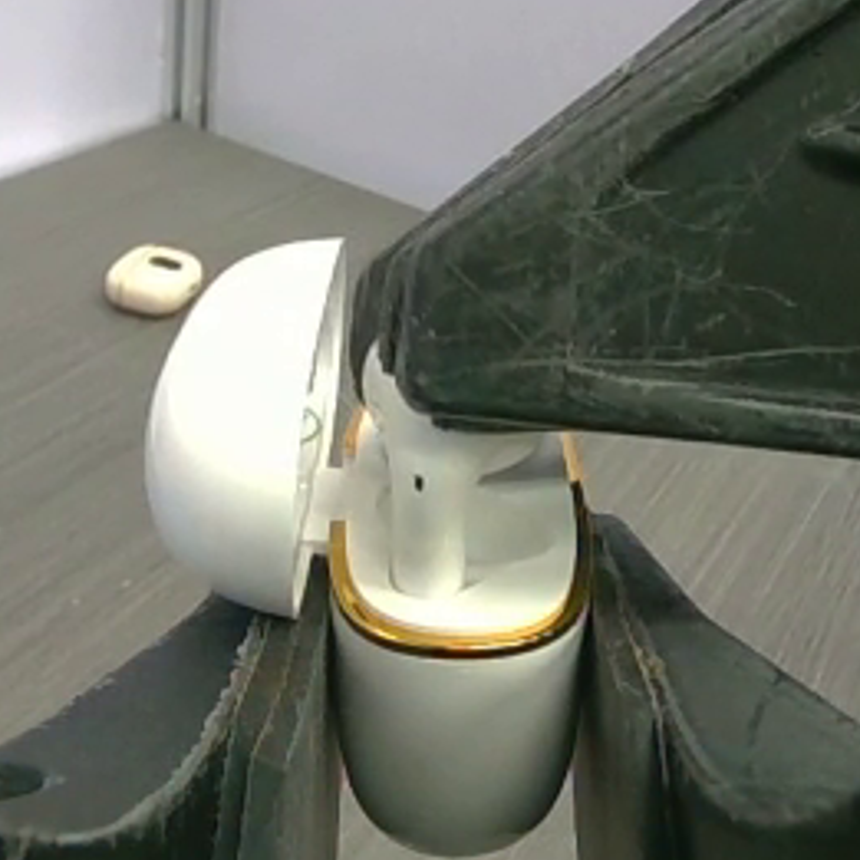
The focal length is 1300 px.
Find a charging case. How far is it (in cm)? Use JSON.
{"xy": [459, 690], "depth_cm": 10.4}
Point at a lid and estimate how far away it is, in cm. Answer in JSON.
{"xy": [245, 393], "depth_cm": 10.1}
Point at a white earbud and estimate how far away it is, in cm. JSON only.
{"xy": [436, 466], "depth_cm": 10.6}
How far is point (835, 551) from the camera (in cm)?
61.1
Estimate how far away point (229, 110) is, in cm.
98.9
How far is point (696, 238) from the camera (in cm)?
9.5
